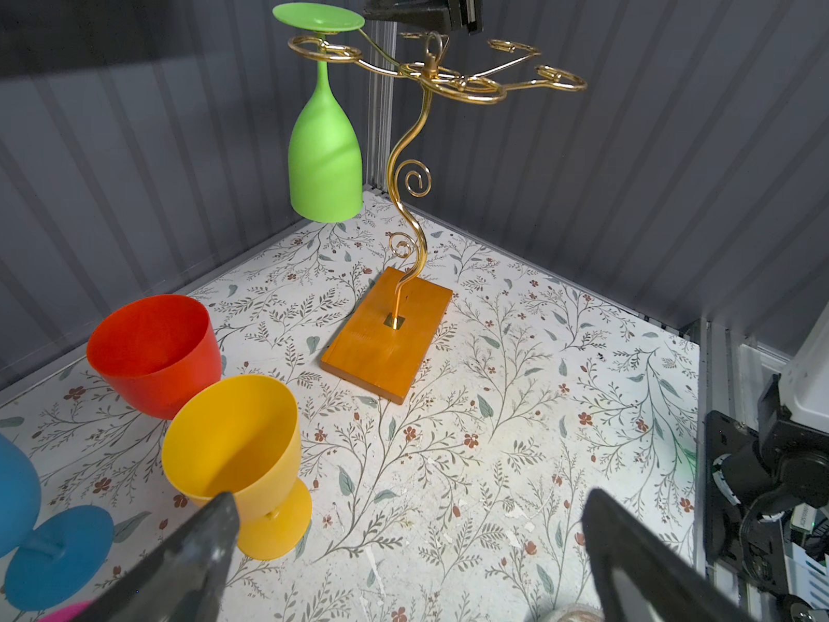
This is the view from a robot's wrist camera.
Prompt: If x were measured rightward from the left edge, which of the yellow plastic goblet and the image centre would have the higher x, the object or the centre?
Response: the centre

Prompt: Suppose a half-photo thumbnail must include the yellow plastic goblet. Which half, left or right, should it show?
Response: left

